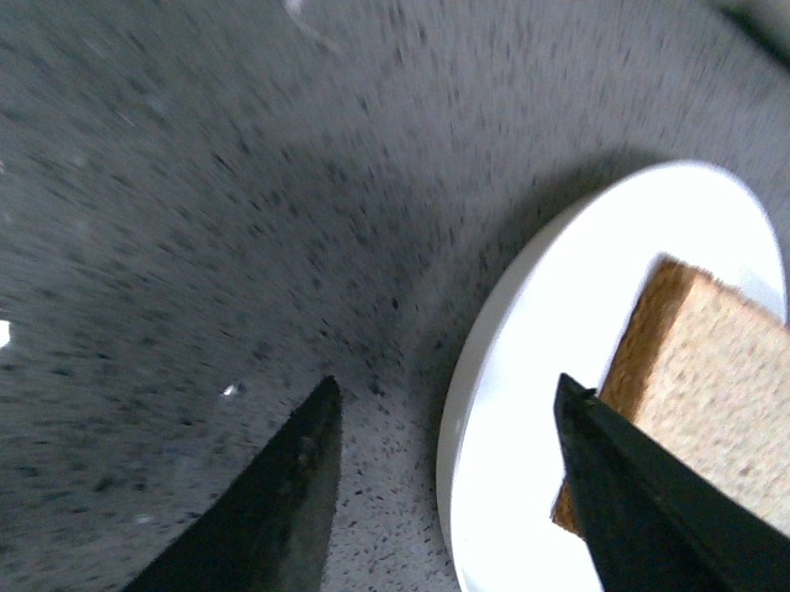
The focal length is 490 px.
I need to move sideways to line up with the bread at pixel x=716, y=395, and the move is 11 centimeters right.
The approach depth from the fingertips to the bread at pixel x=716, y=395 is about 6 centimeters.
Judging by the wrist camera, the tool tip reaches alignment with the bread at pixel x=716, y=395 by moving down.
